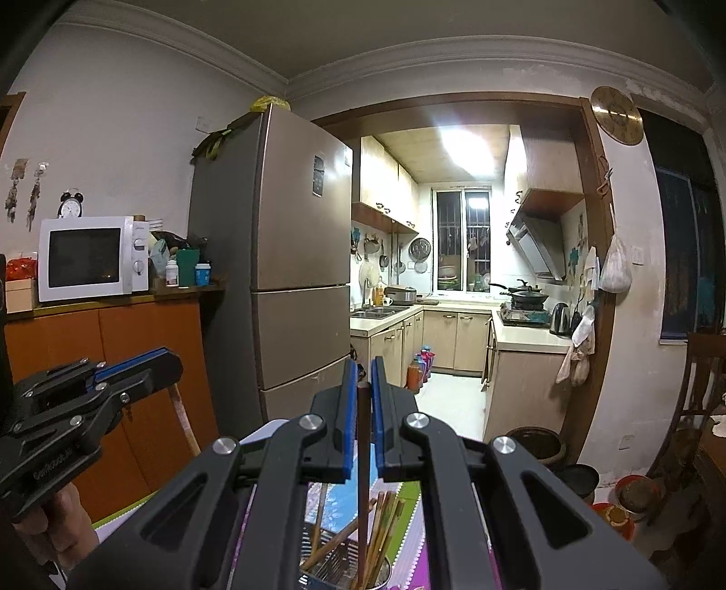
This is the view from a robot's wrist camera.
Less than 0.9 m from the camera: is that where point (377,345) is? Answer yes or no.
no
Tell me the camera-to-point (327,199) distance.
1.1 m
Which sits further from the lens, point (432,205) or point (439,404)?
point (432,205)
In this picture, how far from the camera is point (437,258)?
3.5 m
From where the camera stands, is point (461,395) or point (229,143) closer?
point (229,143)
